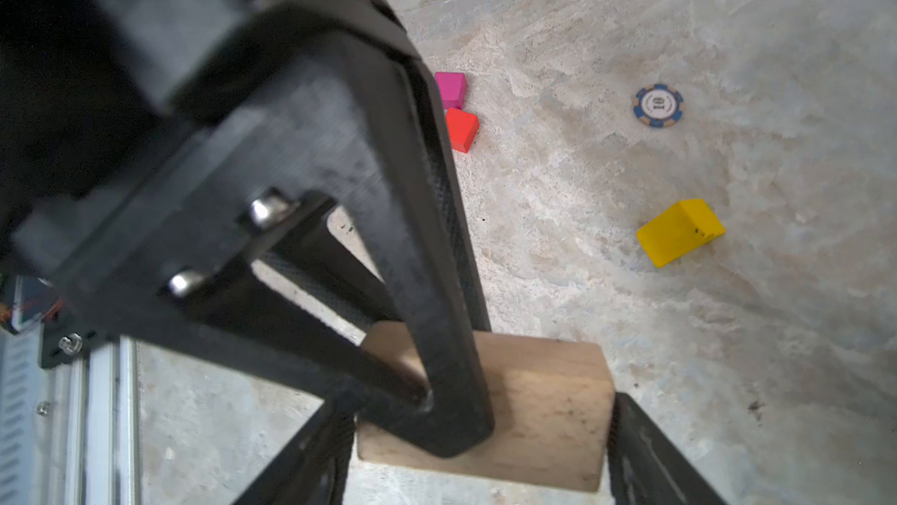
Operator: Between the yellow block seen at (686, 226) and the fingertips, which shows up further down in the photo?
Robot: The fingertips
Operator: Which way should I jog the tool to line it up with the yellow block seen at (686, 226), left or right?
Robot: Right
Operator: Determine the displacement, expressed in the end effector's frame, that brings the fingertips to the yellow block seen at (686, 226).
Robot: Right 151 mm, then down 41 mm, then forward 160 mm
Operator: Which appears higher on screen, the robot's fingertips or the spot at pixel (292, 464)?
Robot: The robot's fingertips
